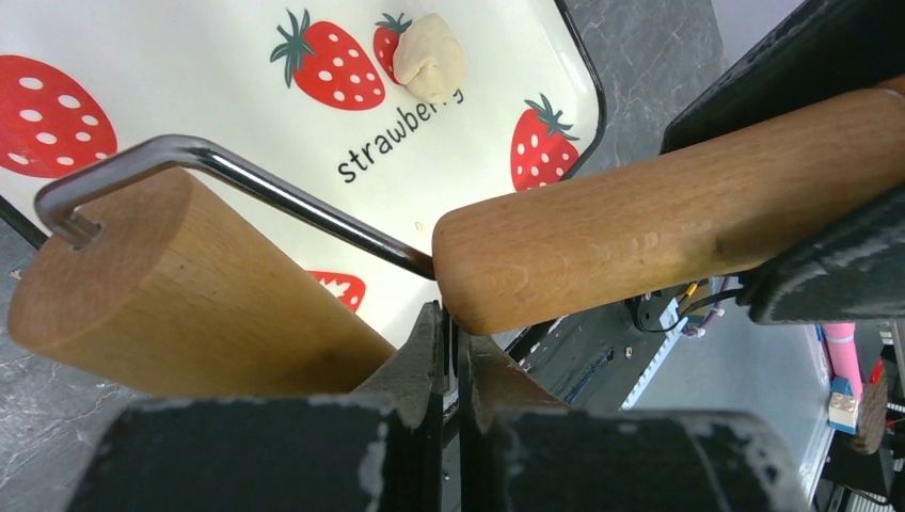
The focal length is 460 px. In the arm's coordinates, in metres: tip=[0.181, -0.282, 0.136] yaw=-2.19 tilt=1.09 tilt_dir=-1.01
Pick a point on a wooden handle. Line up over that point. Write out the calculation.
Wooden handle: at (548, 251)
Going straight down, the gripper lands at: (453, 315)
Gap right in the image: about -0.022 m, ignoring height (the point only appears right of the landing spot because of the viewpoint)
Gap up in the image: about 0.015 m
Image right, in the arm's axes = (cos(yaw), sin(yaw)) = (cos(-2.19), sin(-2.19)) = (-0.580, -0.814)
Image up, in the arm's axes = (-sin(yaw), cos(yaw)) = (0.814, -0.580)
Move = gap right * image right + gap up * image up = -0.022 * (-0.580, -0.814) + 0.015 * (0.814, -0.580) = (0.025, 0.009) m
New position = tip + move = (0.181, -0.282) + (0.025, 0.009) = (0.206, -0.273) m
Distance to move = sqrt(0.025^2 + 0.009^2) = 0.027 m
Lined up before moving (within 0.02 m)? 0.027 >= 0.02, so no
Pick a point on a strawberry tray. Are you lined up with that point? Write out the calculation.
Strawberry tray: at (255, 75)
Going straight down, the gripper lands at: (453, 315)
Gap right in the image: about -0.038 m
Gap up in the image: about 0.117 m
Image right, in the arm's axes = (cos(yaw), sin(yaw)) = (cos(-2.19), sin(-2.19)) = (-0.580, -0.814)
Image up, in the arm's axes = (-sin(yaw), cos(yaw)) = (0.814, -0.580)
Move = gap right * image right + gap up * image up = -0.038 * (-0.580, -0.814) + 0.117 * (0.814, -0.580) = (0.117, -0.037) m
New position = tip + move = (0.181, -0.282) + (0.117, -0.037) = (0.298, -0.319) m
Distance to move = sqrt(0.117^2 + (-0.037)^2) = 0.123 m
Lined up (within 0.02 m)? 0.123 >= 0.02, so no
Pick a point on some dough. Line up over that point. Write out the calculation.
Dough: at (428, 58)
Going straight down, the gripper lands at: (453, 315)
Gap right in the image: about 0.046 m, ignoring height (the point only appears left of the landing spot because of the viewpoint)
Gap up in the image: about 0.140 m
Image right, in the arm's axes = (cos(yaw), sin(yaw)) = (cos(-2.19), sin(-2.19)) = (-0.580, -0.814)
Image up, in the arm's axes = (-sin(yaw), cos(yaw)) = (0.814, -0.580)
Move = gap right * image right + gap up * image up = 0.046 * (-0.580, -0.814) + 0.140 * (0.814, -0.580) = (0.087, -0.119) m
New position = tip + move = (0.181, -0.282) + (0.087, -0.119) = (0.268, -0.401) m
Distance to move = sqrt(0.087^2 + (-0.119)^2) = 0.147 m
Lined up before moving (within 0.02 m)? 0.147 >= 0.02, so no
